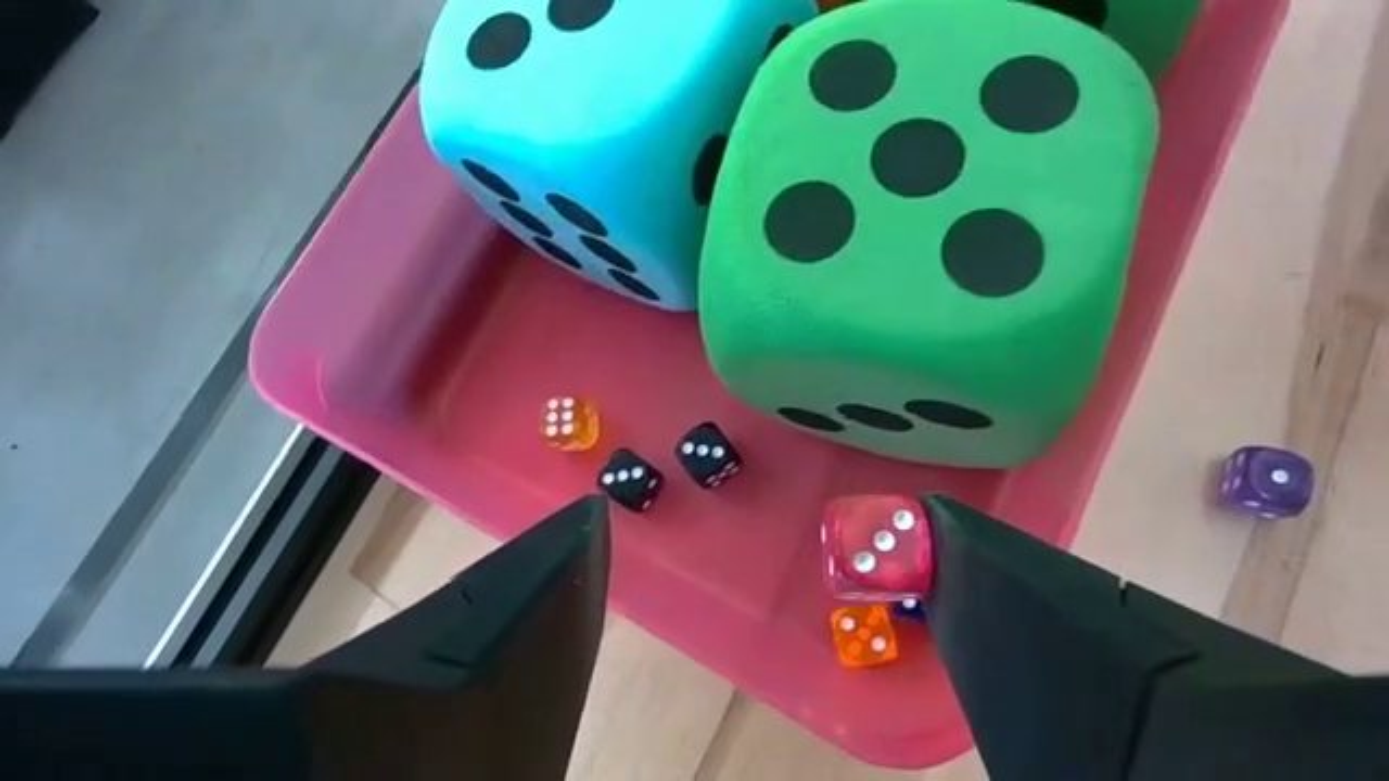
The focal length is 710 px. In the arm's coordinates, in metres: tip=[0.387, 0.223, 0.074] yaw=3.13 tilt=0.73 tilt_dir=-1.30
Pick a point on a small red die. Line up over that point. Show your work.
Small red die: pixel (875, 532)
Where the gripper would land: (818, 573)
Offset right in the image ~ 0.017 m
Offset up in the image ~ -0.003 m
Image right, in the arm's axes = (cos(yaw), sin(yaw)) = (cos(3.13), sin(3.13)) = (-1.000, 0.012)
Image up, in the arm's axes = (-sin(yaw), cos(yaw)) = (-0.012, -1.000)
Move = offset right * image right + offset up * image up = 0.017 * (-1.000, 0.012) + (-0.003) * (-0.012, -1.000) = (-0.017, 0.003) m
Target = tip + move = (0.387, 0.223) + (-0.017, 0.003) = (0.370, 0.226) m
Length of the move = sqrt((-0.017)**2 + 0.003**2) = 0.017 m
Lined up before moving (within 0.02 m)? 0.017 < 0.02, so yes
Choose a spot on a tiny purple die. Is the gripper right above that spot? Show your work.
Tiny purple die: pixel (1266, 478)
Where the gripper would land: (818, 573)
Offset right in the image ~ 0.105 m
Offset up in the image ~ 0.017 m
Image right, in the arm's axes = (cos(yaw), sin(yaw)) = (cos(3.13), sin(3.13)) = (-1.000, 0.012)
Image up, in the arm's axes = (-sin(yaw), cos(yaw)) = (-0.012, -1.000)
Move = offset right * image right + offset up * image up = 0.105 * (-1.000, 0.012) + 0.017 * (-0.012, -1.000) = (-0.105, -0.016) m
Target = tip + move = (0.387, 0.223) + (-0.105, -0.016) = (0.282, 0.207) m
Length of the move = sqrt((-0.105)**2 + (-0.016)**2) = 0.106 m
Lined up (within 0.02 m)? 0.106 >= 0.02, so no
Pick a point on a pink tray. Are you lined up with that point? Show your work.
Pink tray: pixel (426, 328)
Where the gripper would land: (818, 573)
Offset right in the image ~ -0.116 m
Offset up in the image ~ 0.077 m
Image right, in the arm's axes = (cos(yaw), sin(yaw)) = (cos(3.13), sin(3.13)) = (-1.000, 0.012)
Image up, in the arm's axes = (-sin(yaw), cos(yaw)) = (-0.012, -1.000)
Move = offset right * image right + offset up * image up = -0.116 * (-1.000, 0.012) + 0.077 * (-0.012, -1.000) = (0.115, -0.078) m
Target = tip + move = (0.387, 0.223) + (0.115, -0.078) = (0.502, 0.145) m
Length of the move = sqrt(0.115**2 + (-0.078)**2) = 0.139 m
Lined up (within 0.02 m)? 0.139 >= 0.02, so no
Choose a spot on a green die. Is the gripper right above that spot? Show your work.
Green die: pixel (934, 176)
Where the gripper would land: (818, 573)
Offset right in the image ~ 0.032 m
Offset up in the image ~ 0.061 m
Image right, in the arm's axes = (cos(yaw), sin(yaw)) = (cos(3.13), sin(3.13)) = (-1.000, 0.012)
Image up, in the arm's axes = (-sin(yaw), cos(yaw)) = (-0.012, -1.000)
Move = offset right * image right + offset up * image up = 0.032 * (-1.000, 0.012) + 0.061 * (-0.012, -1.000) = (-0.033, -0.061) m
Target = tip + move = (0.387, 0.223) + (-0.033, -0.061) = (0.354, 0.162) m
Length of the move = sqrt((-0.033)**2 + (-0.061)**2) = 0.069 m
Lined up (within 0.02 m)? 0.069 >= 0.02, so no
